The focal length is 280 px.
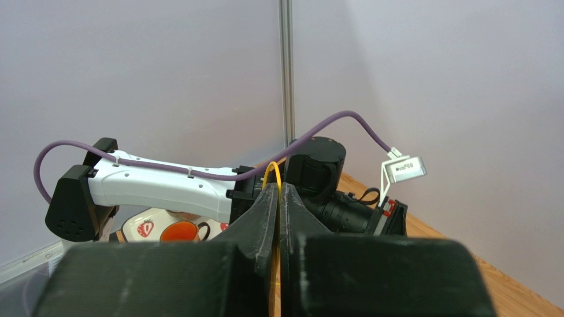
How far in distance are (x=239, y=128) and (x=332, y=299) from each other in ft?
3.249

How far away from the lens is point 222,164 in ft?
3.384

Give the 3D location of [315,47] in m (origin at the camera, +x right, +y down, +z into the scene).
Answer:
(0.113, -0.337, 0.868)

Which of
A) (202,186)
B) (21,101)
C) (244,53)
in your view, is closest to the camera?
(202,186)

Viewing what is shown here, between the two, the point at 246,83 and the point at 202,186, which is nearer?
the point at 202,186

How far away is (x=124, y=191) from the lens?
35.8cm

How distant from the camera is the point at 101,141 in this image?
39.4 cm

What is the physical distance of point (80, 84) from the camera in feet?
2.208

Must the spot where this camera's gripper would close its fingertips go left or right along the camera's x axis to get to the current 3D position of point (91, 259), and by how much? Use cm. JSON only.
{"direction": "left", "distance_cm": 2.1}

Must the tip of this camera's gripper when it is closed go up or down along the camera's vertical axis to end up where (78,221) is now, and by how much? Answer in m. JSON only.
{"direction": "down", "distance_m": 0.067}

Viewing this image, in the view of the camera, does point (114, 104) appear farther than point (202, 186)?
Yes

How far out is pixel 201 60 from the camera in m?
0.819

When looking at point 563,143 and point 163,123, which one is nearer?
point 563,143

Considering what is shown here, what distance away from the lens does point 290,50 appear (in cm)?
96.1

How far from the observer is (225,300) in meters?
0.034

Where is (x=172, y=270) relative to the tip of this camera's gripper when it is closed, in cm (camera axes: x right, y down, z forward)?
(-1.1, -0.4, -11.7)

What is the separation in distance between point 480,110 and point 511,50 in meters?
0.118

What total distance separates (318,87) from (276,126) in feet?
0.826

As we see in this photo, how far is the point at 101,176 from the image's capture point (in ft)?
1.138

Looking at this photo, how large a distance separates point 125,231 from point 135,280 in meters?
0.907

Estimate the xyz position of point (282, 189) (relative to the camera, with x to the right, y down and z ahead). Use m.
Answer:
(0.002, 0.015, 0.134)

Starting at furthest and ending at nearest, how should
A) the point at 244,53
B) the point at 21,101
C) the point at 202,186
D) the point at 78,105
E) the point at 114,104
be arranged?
the point at 244,53
the point at 114,104
the point at 78,105
the point at 21,101
the point at 202,186

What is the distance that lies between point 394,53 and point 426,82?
10.3 cm

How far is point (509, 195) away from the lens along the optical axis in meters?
0.584

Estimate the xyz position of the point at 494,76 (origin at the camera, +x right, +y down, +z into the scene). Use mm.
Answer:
(404, -151, 525)

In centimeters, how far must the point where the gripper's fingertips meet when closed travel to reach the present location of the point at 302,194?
22.0

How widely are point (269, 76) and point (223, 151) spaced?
30.6cm
